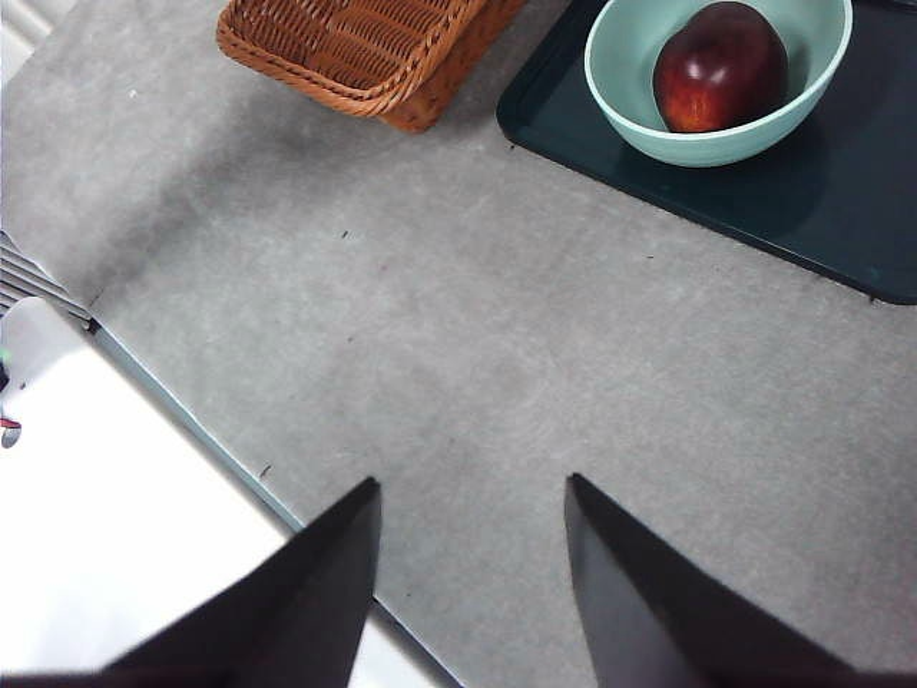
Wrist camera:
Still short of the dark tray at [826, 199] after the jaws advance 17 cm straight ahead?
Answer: yes
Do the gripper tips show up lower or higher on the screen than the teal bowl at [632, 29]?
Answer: The gripper tips are lower in the photo.
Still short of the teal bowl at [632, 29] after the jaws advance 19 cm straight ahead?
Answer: yes
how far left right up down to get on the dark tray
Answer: Go 17.5 cm right and 2.2 cm up.
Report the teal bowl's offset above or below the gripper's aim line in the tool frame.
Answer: I'd say 10.3 cm up.
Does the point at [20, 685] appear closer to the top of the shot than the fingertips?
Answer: No.
